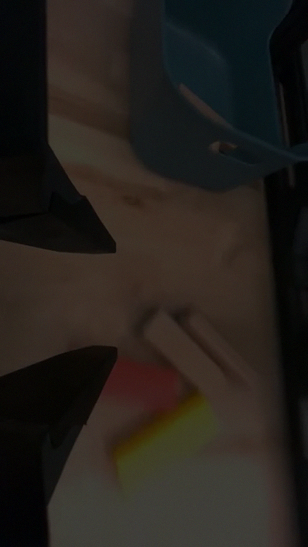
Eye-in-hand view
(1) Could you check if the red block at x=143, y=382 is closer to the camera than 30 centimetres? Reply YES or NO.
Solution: YES.
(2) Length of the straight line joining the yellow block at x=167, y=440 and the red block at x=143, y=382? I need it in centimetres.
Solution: About 4.1 centimetres.
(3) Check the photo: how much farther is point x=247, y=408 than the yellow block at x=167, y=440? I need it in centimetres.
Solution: About 5.3 centimetres.
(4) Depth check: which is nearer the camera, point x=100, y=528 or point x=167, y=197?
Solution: Point x=100, y=528.
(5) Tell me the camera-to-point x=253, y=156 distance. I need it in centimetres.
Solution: About 20.5 centimetres.
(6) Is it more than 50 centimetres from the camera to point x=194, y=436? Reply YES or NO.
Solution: NO.
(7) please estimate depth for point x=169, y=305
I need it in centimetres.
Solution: About 21.6 centimetres.
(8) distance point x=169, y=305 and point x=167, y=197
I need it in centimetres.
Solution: About 9.4 centimetres.
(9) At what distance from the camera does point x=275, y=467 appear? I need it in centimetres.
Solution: About 23.2 centimetres.
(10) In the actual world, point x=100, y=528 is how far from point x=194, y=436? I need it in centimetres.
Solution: About 7.5 centimetres.
